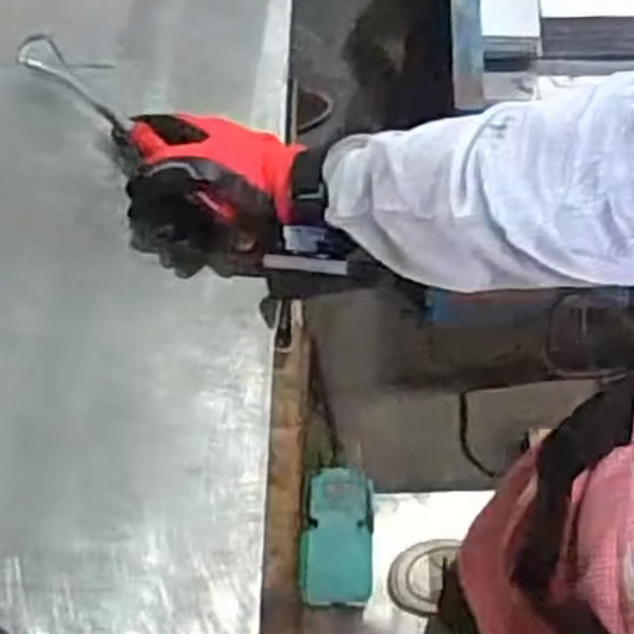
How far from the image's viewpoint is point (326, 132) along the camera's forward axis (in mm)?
1954

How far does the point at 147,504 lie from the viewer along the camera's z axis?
585 millimetres

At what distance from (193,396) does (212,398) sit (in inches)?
0.49

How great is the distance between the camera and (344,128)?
1974 mm

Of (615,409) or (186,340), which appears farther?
(186,340)

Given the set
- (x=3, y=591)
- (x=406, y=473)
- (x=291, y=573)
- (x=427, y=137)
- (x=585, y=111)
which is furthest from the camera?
(x=406, y=473)

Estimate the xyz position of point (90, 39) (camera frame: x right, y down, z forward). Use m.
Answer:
(-0.169, -0.206, 0.708)

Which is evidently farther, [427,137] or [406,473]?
[406,473]

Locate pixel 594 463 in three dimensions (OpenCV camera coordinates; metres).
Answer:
(0.156, 0.083, 0.522)

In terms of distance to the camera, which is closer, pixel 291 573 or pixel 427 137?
pixel 427 137

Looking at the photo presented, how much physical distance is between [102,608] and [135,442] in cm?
10.2

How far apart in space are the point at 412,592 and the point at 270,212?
0.898m

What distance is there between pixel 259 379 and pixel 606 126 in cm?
29.7

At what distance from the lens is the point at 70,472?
0.589 metres

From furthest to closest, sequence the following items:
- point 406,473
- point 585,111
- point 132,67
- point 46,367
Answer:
1. point 406,473
2. point 132,67
3. point 46,367
4. point 585,111

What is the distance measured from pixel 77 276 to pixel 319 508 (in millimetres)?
746

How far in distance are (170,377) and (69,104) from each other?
8.79 inches

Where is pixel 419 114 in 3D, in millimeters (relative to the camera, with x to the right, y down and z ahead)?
(220, -437, 2017)

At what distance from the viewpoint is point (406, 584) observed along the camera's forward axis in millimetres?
1338

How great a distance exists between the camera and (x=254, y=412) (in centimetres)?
60.3

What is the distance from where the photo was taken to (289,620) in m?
1.280

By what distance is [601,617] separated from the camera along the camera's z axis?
46.6 centimetres

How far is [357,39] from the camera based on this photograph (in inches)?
77.33
